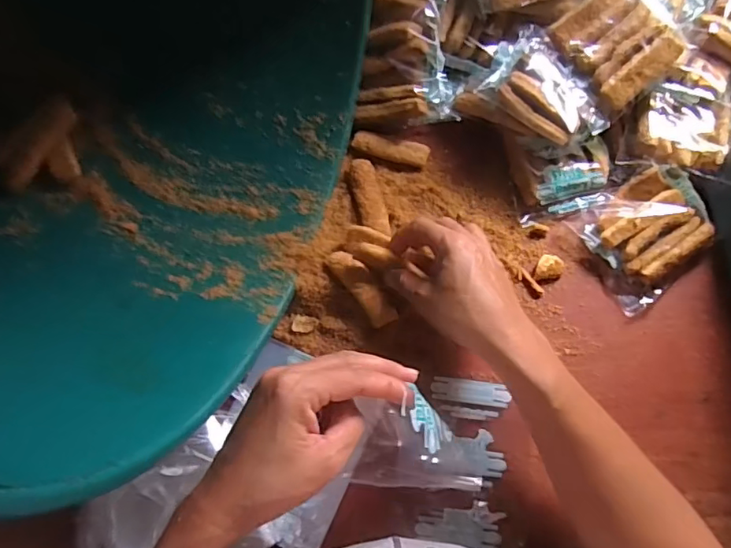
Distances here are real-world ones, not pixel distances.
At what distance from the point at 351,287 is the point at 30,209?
268 millimetres

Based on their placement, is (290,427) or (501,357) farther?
(501,357)

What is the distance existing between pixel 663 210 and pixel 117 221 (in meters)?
0.44

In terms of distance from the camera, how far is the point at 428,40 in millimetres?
465

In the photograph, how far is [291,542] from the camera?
38.9 cm

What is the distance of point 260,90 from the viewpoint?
0.49 m

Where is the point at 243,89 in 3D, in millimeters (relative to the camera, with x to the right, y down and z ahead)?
(-105, -159, 492)

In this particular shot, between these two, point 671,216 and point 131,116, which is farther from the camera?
point 131,116

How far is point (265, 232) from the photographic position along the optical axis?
462mm

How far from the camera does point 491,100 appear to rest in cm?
45.4

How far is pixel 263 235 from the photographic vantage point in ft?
1.51

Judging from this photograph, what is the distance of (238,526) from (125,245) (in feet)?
0.83

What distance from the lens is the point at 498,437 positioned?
1.347 feet

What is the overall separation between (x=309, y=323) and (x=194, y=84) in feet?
0.77

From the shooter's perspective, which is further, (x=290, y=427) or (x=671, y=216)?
(x=671, y=216)

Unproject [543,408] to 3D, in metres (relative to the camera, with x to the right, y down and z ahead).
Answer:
(0.111, 0.083, 0.334)

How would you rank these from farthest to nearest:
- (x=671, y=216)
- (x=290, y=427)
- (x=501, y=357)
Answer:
(x=671, y=216)
(x=501, y=357)
(x=290, y=427)

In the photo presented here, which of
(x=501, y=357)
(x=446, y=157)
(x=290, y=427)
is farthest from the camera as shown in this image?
(x=446, y=157)

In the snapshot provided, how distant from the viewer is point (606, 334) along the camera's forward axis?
0.43m

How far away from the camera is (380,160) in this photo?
0.49m

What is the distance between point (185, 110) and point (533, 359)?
0.36m

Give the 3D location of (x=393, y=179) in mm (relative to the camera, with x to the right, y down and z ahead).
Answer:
(25, -82, 484)

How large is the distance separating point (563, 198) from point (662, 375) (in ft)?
0.54
